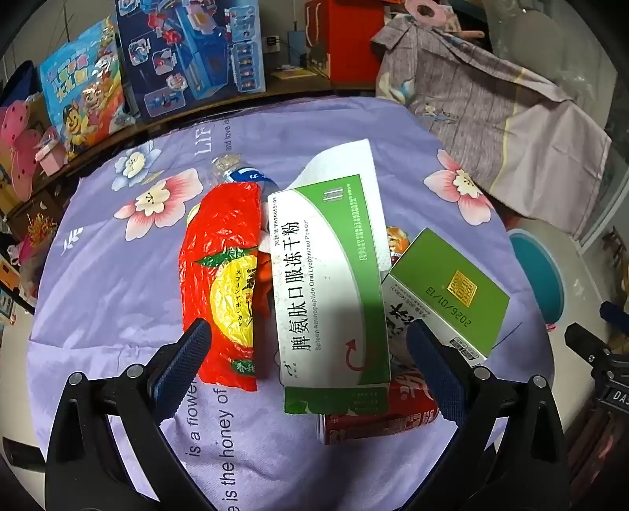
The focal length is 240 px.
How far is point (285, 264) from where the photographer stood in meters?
0.162

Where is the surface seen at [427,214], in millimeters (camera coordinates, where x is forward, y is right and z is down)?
(315, 173, -59)

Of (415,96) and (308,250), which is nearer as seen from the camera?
(308,250)

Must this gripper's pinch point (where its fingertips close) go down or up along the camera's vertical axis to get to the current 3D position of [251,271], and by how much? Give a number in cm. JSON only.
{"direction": "up", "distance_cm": 2.2}

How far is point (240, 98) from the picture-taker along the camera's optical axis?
611 millimetres

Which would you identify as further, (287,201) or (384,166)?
(384,166)

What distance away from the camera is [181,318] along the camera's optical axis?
23.0cm

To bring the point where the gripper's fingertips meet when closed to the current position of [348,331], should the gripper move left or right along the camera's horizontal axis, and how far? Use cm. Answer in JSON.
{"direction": "right", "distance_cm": 2.5}

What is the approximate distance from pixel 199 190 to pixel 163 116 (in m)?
0.491

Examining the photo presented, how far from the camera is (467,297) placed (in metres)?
0.139

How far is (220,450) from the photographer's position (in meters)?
0.154

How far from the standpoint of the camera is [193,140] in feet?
1.392

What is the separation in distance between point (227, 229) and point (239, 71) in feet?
2.089

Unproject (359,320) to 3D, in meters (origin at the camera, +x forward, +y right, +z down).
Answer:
(0.138, 0.031, 0.039)

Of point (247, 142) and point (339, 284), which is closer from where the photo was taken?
point (339, 284)

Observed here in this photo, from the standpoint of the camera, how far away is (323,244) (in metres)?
0.156

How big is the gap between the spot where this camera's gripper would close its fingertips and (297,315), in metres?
0.023

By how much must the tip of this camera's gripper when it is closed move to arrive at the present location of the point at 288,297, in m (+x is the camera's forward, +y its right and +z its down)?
(0.026, -0.012, -0.007)

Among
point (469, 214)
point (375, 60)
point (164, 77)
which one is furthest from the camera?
point (375, 60)

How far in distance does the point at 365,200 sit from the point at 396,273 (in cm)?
5.3

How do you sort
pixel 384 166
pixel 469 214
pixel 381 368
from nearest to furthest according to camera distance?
pixel 381 368 < pixel 469 214 < pixel 384 166

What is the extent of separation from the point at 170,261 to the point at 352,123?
0.424 metres

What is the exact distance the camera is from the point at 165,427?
0.158m

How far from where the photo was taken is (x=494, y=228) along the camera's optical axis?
0.954 ft

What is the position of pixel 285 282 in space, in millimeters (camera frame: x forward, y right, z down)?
(160, -14, 18)

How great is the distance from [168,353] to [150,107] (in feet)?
2.631

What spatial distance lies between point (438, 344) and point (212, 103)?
80.3 cm
